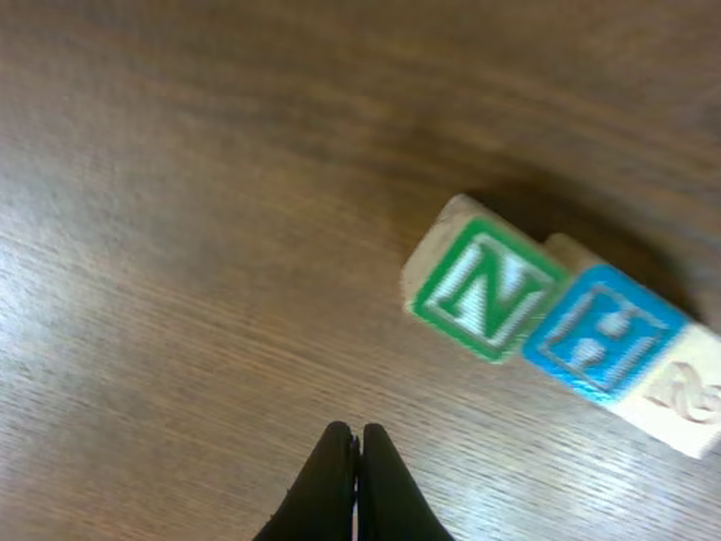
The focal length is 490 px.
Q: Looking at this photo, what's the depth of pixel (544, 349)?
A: About 12.4 centimeters.
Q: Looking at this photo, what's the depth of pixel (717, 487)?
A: About 16.8 centimeters.
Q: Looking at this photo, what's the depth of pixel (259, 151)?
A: About 14.3 centimeters.
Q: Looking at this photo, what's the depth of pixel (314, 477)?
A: About 7.0 centimeters.
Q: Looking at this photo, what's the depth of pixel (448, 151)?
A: About 14.0 centimeters.
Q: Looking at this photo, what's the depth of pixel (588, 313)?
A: About 11.9 centimeters.
